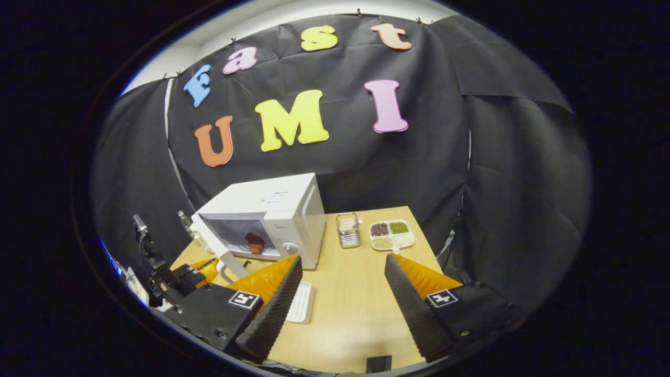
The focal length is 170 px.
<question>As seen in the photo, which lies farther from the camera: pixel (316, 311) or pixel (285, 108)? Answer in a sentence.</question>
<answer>My answer is pixel (285, 108).</answer>
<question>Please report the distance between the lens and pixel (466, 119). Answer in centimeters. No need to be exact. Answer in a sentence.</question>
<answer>It's roughly 60 cm from the lens.</answer>
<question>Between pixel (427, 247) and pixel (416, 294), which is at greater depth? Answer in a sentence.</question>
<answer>It would be pixel (427, 247).</answer>
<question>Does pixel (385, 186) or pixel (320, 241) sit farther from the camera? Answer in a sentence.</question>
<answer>I'd go with pixel (385, 186).</answer>
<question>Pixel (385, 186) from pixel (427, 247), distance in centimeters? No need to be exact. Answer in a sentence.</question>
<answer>They're about 43 cm apart.</answer>
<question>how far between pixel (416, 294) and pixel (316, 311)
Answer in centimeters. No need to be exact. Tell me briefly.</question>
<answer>~40 cm</answer>
